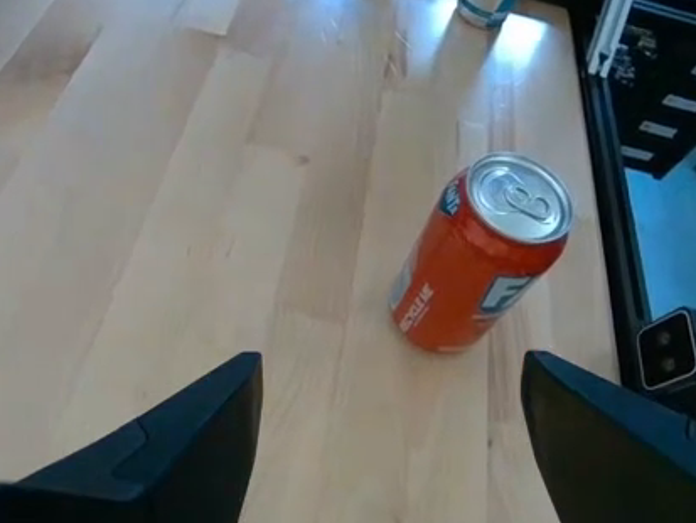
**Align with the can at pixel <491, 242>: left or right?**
Right

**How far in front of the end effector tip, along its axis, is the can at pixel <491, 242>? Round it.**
Around 15 centimeters

